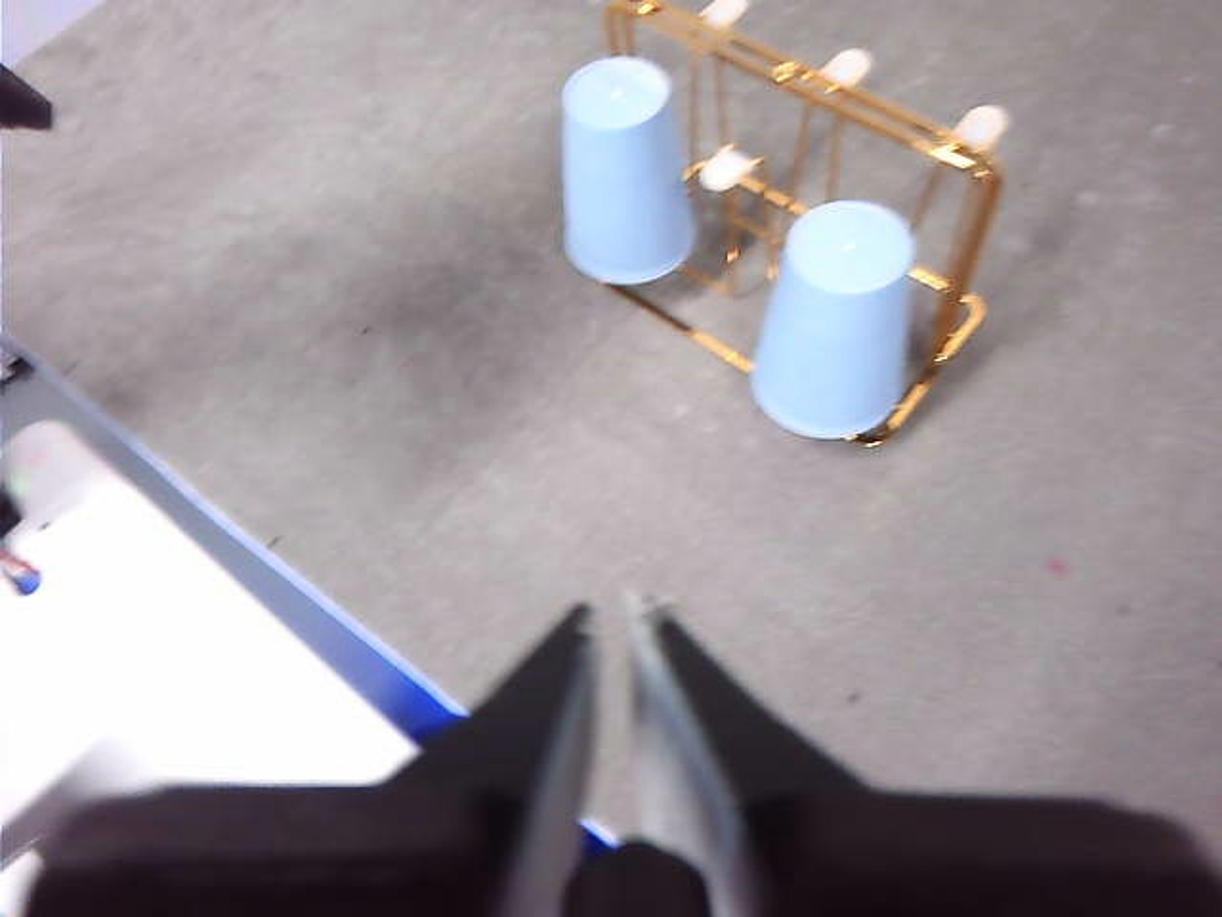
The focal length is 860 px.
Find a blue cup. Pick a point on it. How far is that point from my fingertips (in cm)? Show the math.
Where the fingertips would meet: pixel (625, 621), depth ≈ 13.4 cm
Blue cup: pixel (631, 218), depth ≈ 48.3 cm
Forward = object depth − fingertip depth = 48.3 − 13.4 = 34.9 cm
Right of the fingertips ≈ 0.3 cm
Down from the fingertips ≈ -15.9 cm
Distance = √(forward² + right² + down²) = √(34.9² + 0.3² + (-15.9)²) = 38.4 cm
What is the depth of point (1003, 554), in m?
0.468
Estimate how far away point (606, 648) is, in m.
0.471
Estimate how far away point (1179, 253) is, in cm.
53.7
